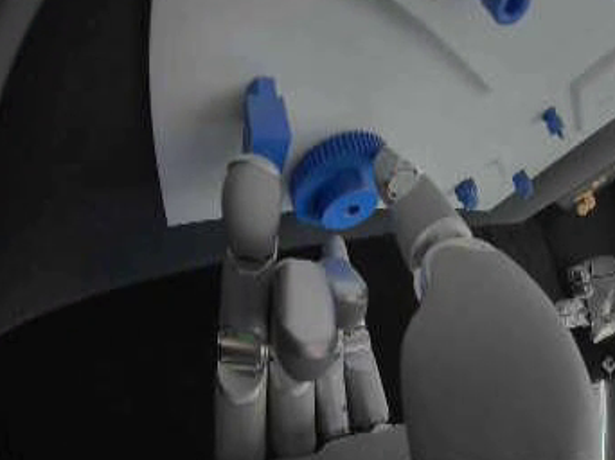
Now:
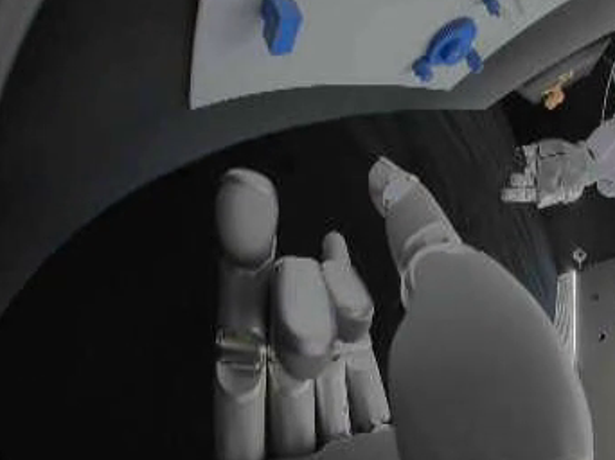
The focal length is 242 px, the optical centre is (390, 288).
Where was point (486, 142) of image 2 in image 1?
[519, 251]
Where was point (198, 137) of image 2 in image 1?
[185, 253]
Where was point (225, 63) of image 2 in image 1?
[199, 183]
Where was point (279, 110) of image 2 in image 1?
[288, 232]
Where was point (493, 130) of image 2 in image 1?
[526, 238]
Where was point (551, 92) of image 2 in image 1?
[582, 198]
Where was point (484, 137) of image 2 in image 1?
[517, 245]
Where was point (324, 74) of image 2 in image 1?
hidden
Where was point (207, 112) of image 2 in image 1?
[192, 230]
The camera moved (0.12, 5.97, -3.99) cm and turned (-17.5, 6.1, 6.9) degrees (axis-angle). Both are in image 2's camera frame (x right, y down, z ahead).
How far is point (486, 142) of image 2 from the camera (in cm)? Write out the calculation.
Same point in image 1: (519, 251)
Lens distortion: too large to triangulate
Estimated depth ≈ 159.2 cm
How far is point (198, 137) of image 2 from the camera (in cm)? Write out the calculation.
Same point in image 1: (185, 253)
Lens distortion: too large to triangulate
Estimated depth ≈ 14.1 cm
